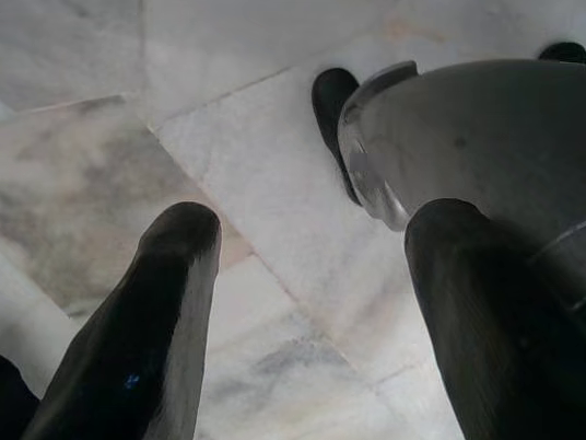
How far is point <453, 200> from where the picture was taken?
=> 9.4 cm
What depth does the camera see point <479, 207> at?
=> 10.7 cm
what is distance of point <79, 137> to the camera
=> 54.9 cm
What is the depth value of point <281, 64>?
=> 52.9 cm
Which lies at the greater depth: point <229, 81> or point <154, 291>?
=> Point <229, 81>
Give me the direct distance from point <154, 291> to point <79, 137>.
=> 55.8 cm
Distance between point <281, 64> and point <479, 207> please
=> 46.5 cm
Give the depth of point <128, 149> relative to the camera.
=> 55.4 cm
